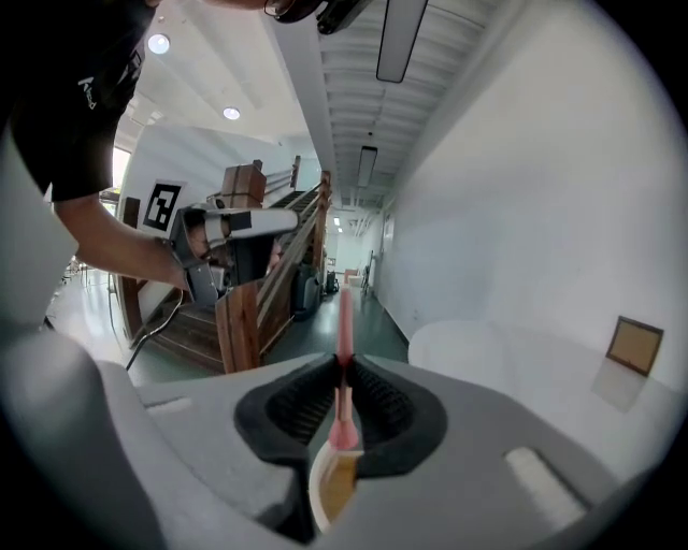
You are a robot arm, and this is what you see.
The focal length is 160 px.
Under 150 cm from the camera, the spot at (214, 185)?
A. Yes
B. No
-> B
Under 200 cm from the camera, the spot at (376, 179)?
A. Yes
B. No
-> B
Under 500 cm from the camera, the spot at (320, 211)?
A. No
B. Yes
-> B
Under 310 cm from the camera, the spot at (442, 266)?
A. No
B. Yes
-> B
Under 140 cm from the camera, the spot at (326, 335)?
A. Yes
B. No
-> B
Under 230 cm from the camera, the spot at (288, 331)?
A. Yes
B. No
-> A
